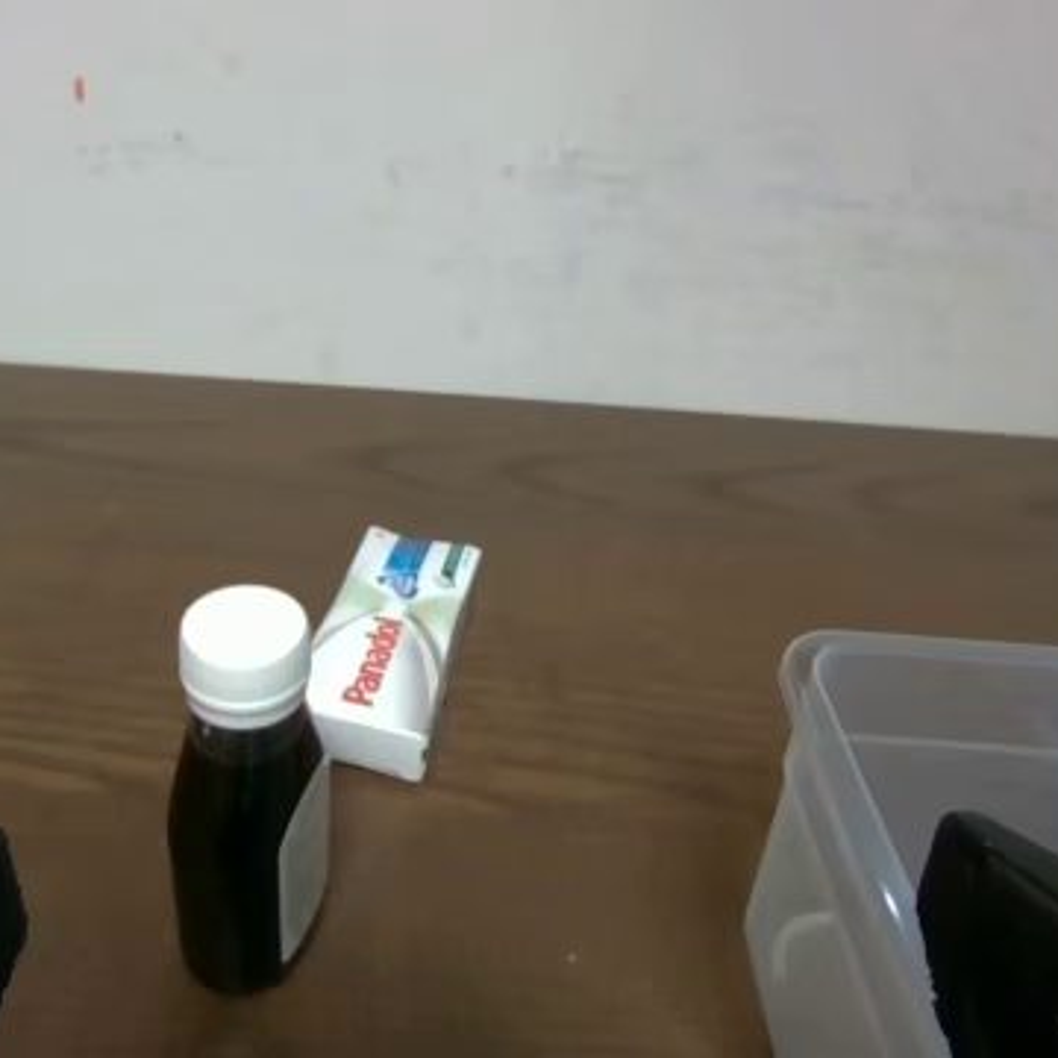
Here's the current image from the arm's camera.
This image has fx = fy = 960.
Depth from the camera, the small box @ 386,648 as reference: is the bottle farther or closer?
closer
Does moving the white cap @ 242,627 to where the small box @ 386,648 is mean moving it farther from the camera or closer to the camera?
farther
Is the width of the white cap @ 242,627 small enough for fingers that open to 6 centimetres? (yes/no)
yes
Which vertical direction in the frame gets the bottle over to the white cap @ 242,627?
up
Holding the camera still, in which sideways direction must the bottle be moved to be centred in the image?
right
